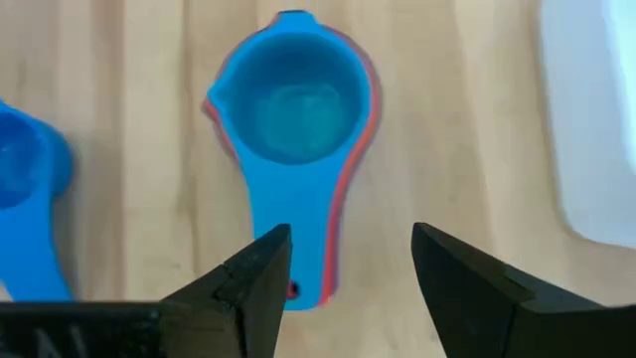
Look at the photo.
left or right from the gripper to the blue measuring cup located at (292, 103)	left
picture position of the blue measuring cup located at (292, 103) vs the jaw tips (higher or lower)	higher
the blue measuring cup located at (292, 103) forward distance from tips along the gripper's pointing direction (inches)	4
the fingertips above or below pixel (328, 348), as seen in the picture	above
